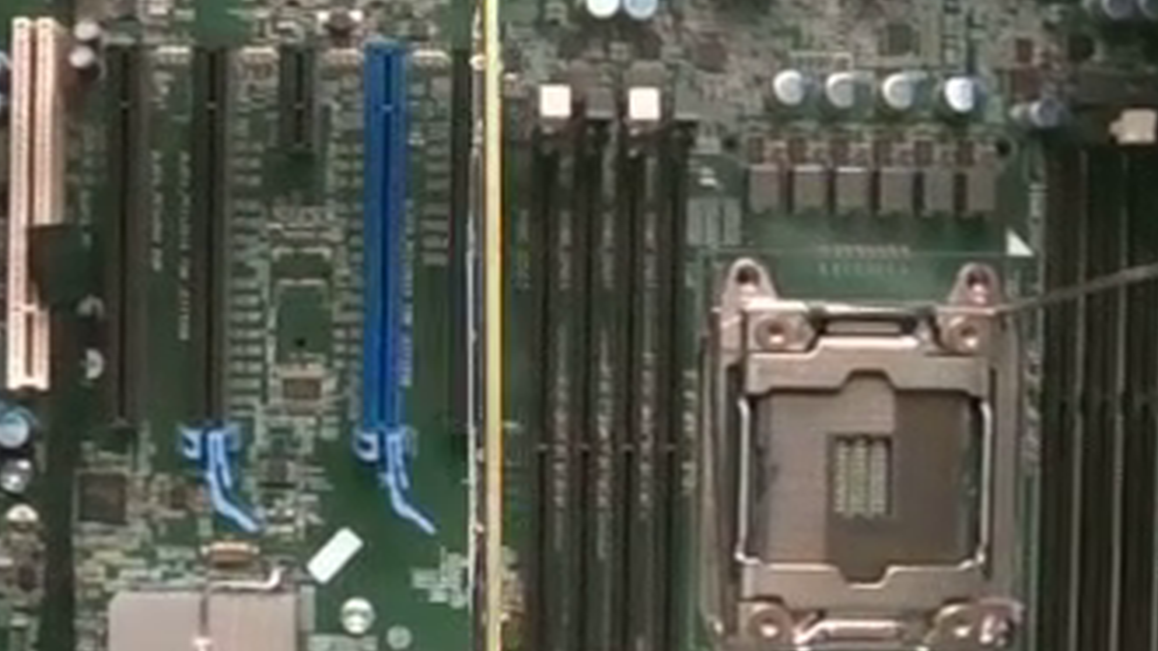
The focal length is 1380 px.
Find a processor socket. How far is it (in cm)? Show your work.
Location: (858, 425)
Opposite edges: (704, 471), (1016, 476)
Span in the image = √((1016 − 704)² + (476 − 471)²) = 312 px
True span ≈ 7.8 cm
Depth = focal length × true span ÷ span in the image = 1380 × 7.8 ÷ 312 = 34.5 cm
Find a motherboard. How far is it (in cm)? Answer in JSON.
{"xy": [851, 222], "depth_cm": 33.2}
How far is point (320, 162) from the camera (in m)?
0.331
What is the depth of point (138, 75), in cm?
32.1
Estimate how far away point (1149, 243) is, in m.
0.331
